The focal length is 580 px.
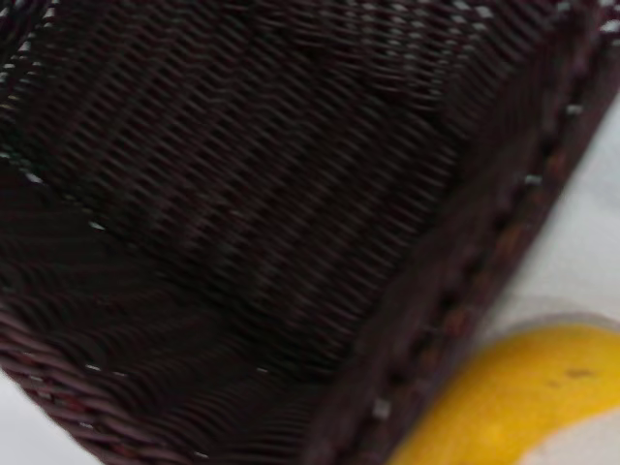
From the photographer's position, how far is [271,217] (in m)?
0.302

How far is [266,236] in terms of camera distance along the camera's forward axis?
30.0 cm

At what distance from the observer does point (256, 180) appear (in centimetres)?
30.6

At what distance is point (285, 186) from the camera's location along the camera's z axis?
304mm

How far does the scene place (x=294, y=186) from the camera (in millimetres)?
304

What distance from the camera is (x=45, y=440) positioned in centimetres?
27.7

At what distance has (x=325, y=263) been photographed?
295 mm
